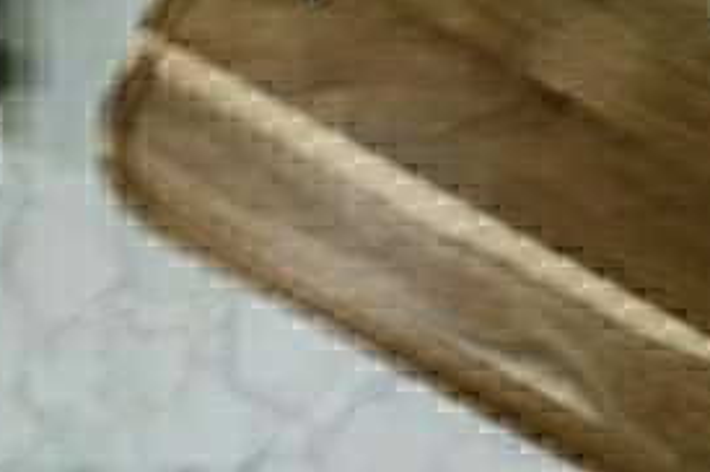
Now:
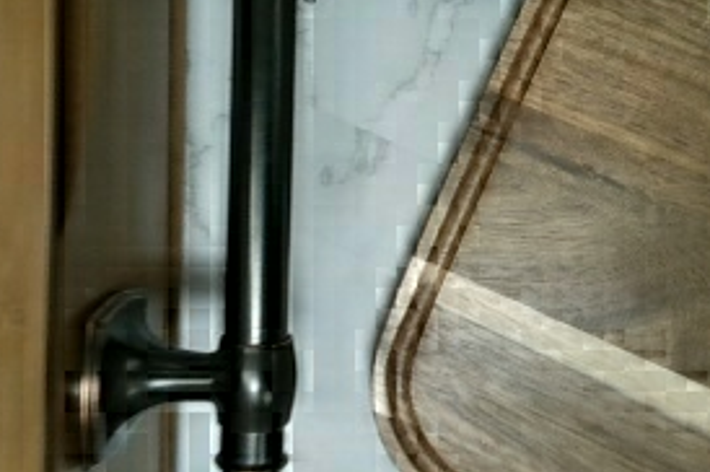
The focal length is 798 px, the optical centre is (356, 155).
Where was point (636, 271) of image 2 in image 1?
[320, 55]
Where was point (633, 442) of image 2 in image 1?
[308, 193]
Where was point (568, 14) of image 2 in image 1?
out of view
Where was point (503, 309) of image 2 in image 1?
[214, 78]
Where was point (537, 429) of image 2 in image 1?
[232, 179]
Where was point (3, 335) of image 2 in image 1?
out of view
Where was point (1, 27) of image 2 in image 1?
out of view
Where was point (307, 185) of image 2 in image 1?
out of view
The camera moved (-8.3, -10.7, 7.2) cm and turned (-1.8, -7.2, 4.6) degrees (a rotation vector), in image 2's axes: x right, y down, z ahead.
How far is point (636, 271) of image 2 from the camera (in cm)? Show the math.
Match in image 1: (320, 55)
Lens distortion: small
Without the rotation = (320, 55) rotated by (1.8, 7.2, -4.6) degrees = (411, 28)
Shift in y = 28 − 271 = -243 px
Pixels from centre = 28 − 155 = -127 px
Depth = (focal length × move down − pixels from centre × move ahead) ÷ shift = (798 × (-10.7) − (-127) × 7.2) ÷ (-243) = (-8538.6 − (-914.4)) ÷ (-243) = -7624.2 ÷ (-243) = 31.4 cm
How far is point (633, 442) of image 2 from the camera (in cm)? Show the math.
Match in image 1: (308, 193)
Lens distortion: small
Without the rotation = (308, 193) rotated by (1.8, 7.2, -4.6) degrees = (411, 168)
Shift in y = 168 − 442 = -274 px
Pixels from centre = 168 − 155 = 13 px
Depth = (focal length × move down − pixels from centre × move ahead) ÷ shift = (798 × (-10.7) − 13 × 7.2) ÷ (-274) = (-8538.6 − 93.6) ÷ (-274) = -8632.2 ÷ (-274) = 31.5 cm
